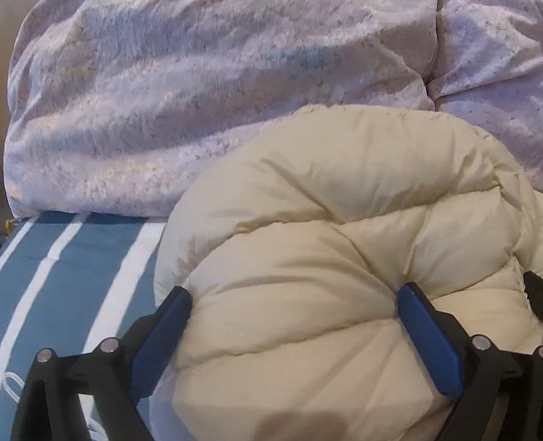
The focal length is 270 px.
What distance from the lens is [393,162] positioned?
10.3 cm

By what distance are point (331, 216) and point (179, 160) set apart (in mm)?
182

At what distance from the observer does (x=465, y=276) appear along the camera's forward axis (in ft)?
0.32

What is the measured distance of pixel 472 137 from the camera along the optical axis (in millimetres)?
111

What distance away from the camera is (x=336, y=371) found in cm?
7.3

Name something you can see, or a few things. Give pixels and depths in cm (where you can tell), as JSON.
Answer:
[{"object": "bundled cream puffer jacket", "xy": [340, 238], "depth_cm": 9.9}, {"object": "striped bed sheet", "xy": [61, 264]}]

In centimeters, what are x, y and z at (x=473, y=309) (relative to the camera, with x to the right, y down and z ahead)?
(8.7, 3.9, 8.8)

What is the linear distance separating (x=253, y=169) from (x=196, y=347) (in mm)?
74

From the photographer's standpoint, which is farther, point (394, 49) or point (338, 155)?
point (394, 49)

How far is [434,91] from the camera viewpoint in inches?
9.07

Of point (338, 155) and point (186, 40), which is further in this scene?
point (186, 40)

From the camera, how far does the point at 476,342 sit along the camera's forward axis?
0.06 m

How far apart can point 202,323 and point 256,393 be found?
3.3 cm

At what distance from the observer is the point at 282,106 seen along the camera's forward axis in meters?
0.22

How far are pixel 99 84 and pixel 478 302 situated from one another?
1.188 ft

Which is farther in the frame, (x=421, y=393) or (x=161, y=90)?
(x=161, y=90)

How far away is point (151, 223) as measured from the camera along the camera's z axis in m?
0.26

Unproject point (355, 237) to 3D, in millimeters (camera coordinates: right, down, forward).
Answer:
(33, 7, 102)
